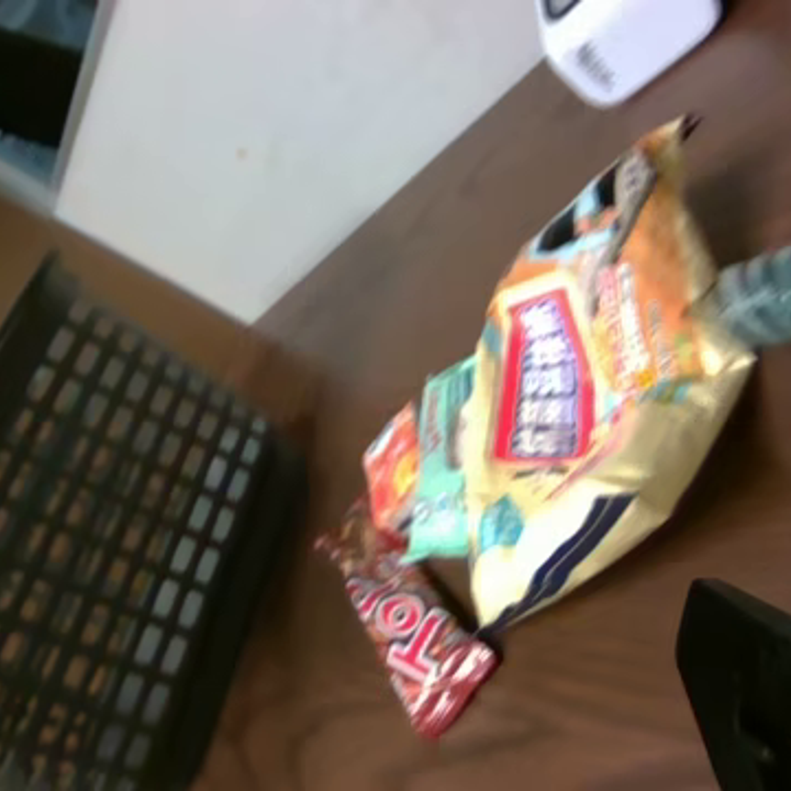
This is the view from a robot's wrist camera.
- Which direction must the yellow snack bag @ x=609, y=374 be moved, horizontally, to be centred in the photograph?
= left
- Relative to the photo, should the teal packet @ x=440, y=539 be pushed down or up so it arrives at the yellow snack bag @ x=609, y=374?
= up
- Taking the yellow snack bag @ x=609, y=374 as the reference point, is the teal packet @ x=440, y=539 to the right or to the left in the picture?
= left
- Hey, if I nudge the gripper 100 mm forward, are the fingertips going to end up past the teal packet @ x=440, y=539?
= Nope.
